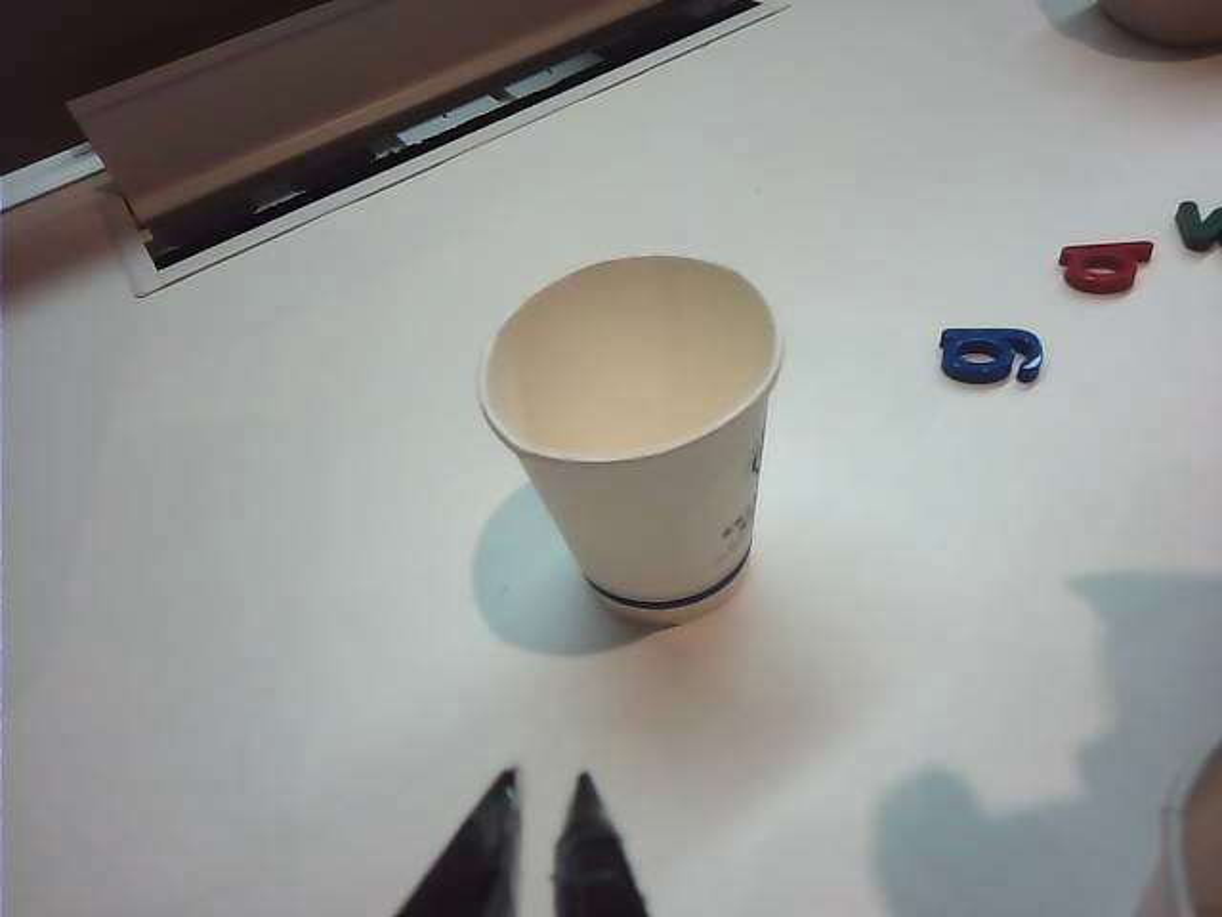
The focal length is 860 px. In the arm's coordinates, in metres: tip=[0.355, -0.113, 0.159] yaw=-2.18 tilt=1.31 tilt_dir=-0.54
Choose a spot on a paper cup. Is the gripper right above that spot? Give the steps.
Paper cup: pixel (625, 383)
Spot straight below the gripper: below the image
Error right in the image ≈ -0.008 m
Error up in the image ≈ 0.151 m
Image right, in the arm's axes = (cos(yaw), sin(yaw)) = (cos(-2.18), sin(-2.18)) = (-0.572, -0.820)
Image up, in the arm's axes = (-sin(yaw), cos(yaw)) = (0.820, -0.572)
Move = error right × image right + error up × image up = -0.008 × (-0.572, -0.820) + 0.151 × (0.820, -0.572) = (0.128, -0.080) m
Target = tip + move = (0.355, -0.113) + (0.128, -0.080) = (0.483, -0.193) m
Length of the move = √(0.128² + (-0.080)²) = 0.151 m
Lined up (within 0.02 m)? 0.151 ≥ 0.02, so no
